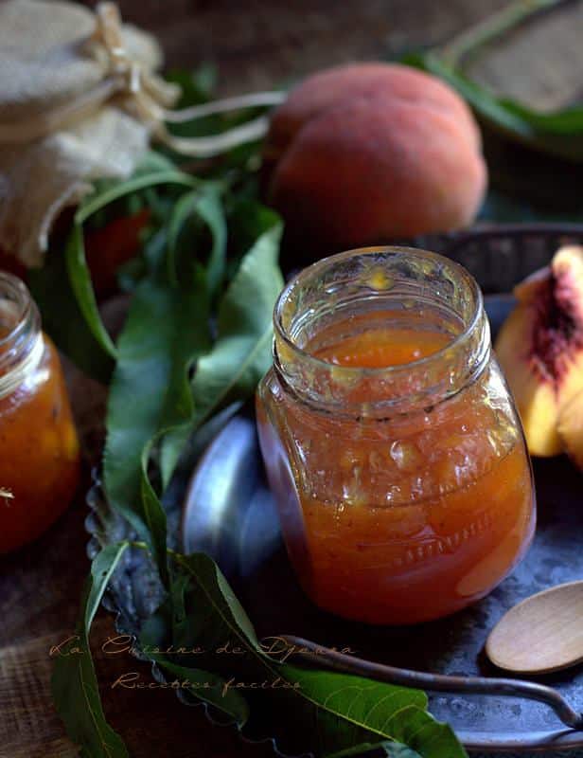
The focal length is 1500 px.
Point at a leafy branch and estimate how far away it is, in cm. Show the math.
Pixel: (152, 433)
Endpoints: (133, 177), (280, 746)
Apparent span = sqrt((280 - 133)^2 + (746 - 177)^2) = 588 px
Real span ≈ 18.4 cm
Distance = focal length * real span / apparent span = 1500 * 18.4 / 588 = 46.9 cm
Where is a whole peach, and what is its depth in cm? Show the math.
Pixel: (373, 156)
Endpoints: (265, 164), (479, 151)
Apparent span = sqrt((479 - 265)^2 + (164 - 151)^2) = 214 px
Real span ≈ 7.9 cm
Distance = focal length * real span / apparent span = 1500 * 7.9 / 214 = 55.4 cm
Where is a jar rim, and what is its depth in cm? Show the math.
Pixel: (376, 251)
Endpoints: (273, 315), (482, 302)
Apparent span = sqrt((482 - 273)^2 + (315 - 302)^2) = 209 px
Real span ≈ 5.6 cm
Distance = focal length * real span / apparent span = 1500 * 5.6 / 209 = 40.2 cm
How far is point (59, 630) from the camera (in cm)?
44.7
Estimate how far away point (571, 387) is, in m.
0.46
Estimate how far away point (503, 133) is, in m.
0.63
